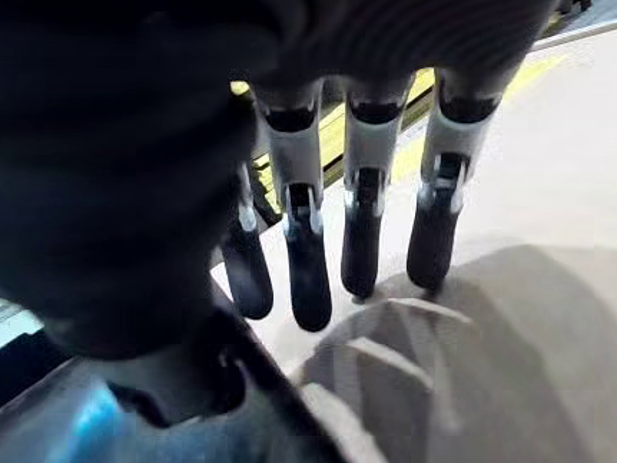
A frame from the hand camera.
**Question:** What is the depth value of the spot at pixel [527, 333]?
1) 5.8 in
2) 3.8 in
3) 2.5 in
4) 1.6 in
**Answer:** 2)

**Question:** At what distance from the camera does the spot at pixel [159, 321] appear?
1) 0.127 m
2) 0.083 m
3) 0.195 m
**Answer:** 2)

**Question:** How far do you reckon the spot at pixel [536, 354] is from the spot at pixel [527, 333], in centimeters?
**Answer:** 0.7 cm.

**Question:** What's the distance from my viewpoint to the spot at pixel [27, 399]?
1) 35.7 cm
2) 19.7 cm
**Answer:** 2)

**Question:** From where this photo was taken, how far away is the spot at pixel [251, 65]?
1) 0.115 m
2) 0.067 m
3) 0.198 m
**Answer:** 2)

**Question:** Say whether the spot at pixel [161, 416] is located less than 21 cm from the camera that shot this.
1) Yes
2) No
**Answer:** 1)

